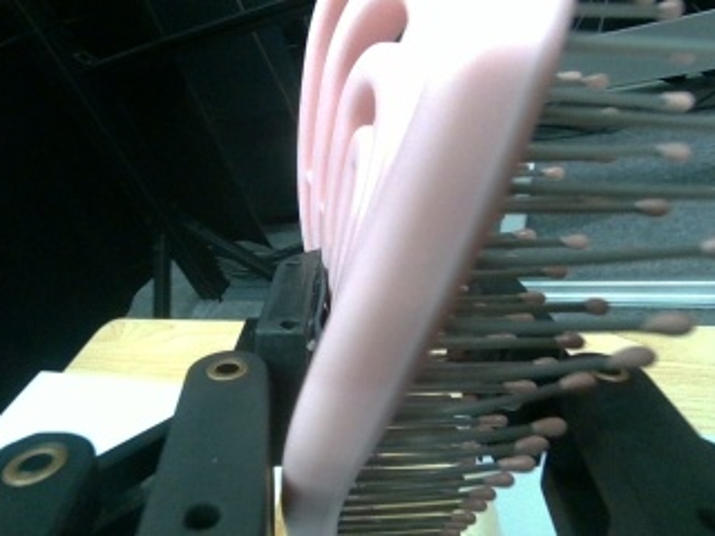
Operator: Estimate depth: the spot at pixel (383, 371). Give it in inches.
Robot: Seen from the camera, the spot at pixel (383, 371) lies at a depth of 2.0 inches.
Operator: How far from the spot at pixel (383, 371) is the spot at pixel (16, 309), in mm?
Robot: Straight-line distance, the spot at pixel (16, 309) to the spot at pixel (383, 371): 1270 millimeters.
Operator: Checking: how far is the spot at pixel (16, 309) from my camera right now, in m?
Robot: The spot at pixel (16, 309) appears at a camera distance of 1.057 meters.
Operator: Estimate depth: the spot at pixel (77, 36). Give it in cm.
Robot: The depth of the spot at pixel (77, 36) is 111.3 centimeters.
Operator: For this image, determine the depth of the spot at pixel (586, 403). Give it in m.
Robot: In camera coordinates, the spot at pixel (586, 403) has a depth of 0.067 meters.
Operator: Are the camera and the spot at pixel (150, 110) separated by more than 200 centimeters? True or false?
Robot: False
